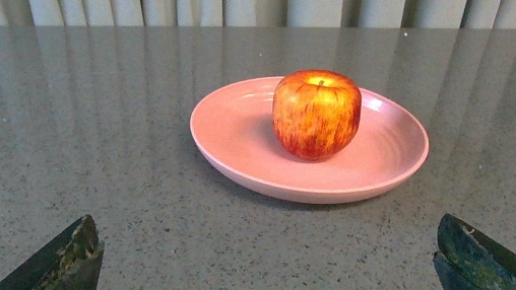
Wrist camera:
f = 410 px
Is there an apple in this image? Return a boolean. true
